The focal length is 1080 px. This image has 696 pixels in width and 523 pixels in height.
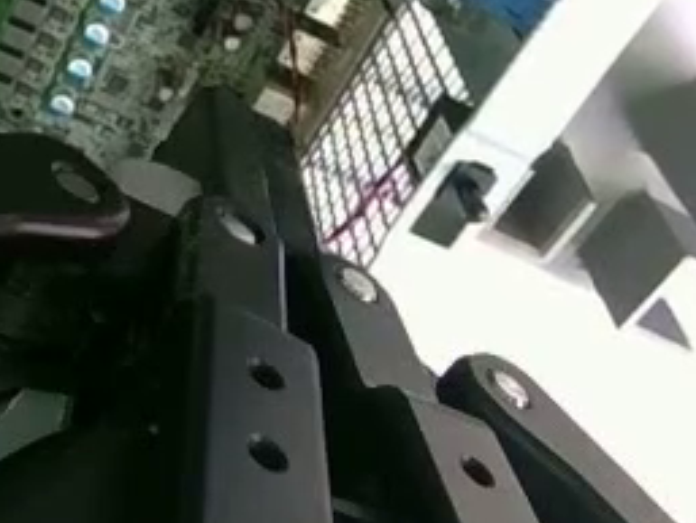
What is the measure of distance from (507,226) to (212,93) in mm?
236

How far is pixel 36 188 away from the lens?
0.10 m

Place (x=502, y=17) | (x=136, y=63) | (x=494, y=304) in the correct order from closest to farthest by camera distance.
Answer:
(x=502, y=17) → (x=136, y=63) → (x=494, y=304)

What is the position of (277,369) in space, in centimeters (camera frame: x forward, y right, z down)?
(9.5, -0.6, 0.9)

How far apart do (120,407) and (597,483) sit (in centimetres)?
4.7

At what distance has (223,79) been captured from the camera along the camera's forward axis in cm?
35.9

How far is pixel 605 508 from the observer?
4.30 inches

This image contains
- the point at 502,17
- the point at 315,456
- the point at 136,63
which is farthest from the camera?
the point at 136,63

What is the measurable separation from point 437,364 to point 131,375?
367 millimetres

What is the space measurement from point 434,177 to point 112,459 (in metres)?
0.14

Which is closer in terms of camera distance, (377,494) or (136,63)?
(377,494)

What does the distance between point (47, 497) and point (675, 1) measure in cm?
34.4

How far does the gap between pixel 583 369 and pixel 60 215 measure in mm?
397

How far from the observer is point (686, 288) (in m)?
0.45

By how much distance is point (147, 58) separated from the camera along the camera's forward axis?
0.35 m

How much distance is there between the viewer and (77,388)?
4.37 inches

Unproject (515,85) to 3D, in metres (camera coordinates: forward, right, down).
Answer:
(0.203, 0.030, -0.032)

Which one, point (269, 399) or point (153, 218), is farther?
point (153, 218)

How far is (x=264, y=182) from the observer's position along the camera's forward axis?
14.0cm

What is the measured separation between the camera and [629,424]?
495 mm

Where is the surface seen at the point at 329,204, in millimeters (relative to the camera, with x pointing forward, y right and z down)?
(284, -5, -15)

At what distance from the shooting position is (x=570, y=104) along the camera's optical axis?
0.680 ft
